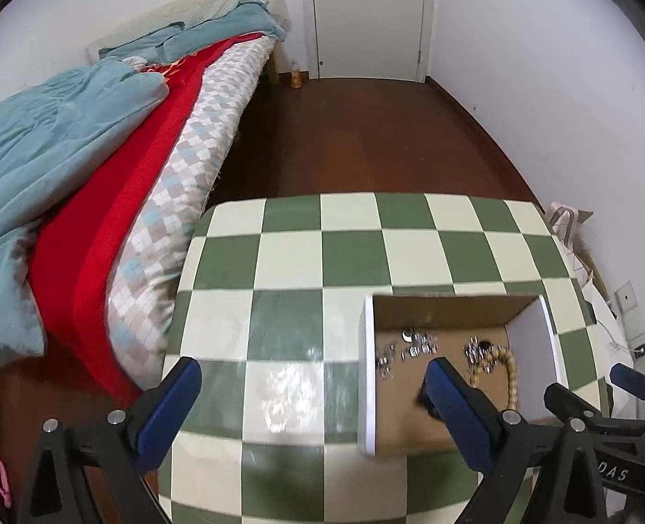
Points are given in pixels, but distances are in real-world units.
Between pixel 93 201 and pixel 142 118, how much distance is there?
284 mm

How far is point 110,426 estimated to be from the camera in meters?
0.05

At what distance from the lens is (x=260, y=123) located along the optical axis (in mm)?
1397

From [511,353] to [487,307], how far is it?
0.229 feet

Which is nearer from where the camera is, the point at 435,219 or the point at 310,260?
the point at 310,260

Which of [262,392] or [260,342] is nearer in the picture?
[262,392]

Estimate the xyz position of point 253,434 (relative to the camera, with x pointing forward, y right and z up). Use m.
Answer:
(0.210, -0.063, -0.158)

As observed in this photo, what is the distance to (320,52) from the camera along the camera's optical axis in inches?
63.81

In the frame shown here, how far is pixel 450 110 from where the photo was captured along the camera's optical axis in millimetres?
1540

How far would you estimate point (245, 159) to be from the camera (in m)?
1.19

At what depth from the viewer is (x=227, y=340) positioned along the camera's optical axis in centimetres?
26.2

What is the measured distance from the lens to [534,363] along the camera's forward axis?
0.20 meters

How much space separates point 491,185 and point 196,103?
48.91 inches

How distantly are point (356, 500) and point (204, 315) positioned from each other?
24.6cm

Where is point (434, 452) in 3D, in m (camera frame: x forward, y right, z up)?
(0.193, 0.107, -0.175)

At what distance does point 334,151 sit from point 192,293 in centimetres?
107.9

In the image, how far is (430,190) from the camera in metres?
1.05

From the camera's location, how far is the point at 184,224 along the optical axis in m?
0.39

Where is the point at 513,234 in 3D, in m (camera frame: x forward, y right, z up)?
(0.335, 0.284, 0.044)

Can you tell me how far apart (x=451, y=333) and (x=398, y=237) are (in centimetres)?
13.4

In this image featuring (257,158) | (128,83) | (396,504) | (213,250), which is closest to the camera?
(396,504)

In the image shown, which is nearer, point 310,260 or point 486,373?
point 486,373

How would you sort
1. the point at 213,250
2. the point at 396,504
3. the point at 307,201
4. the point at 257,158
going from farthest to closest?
the point at 257,158 → the point at 307,201 → the point at 213,250 → the point at 396,504
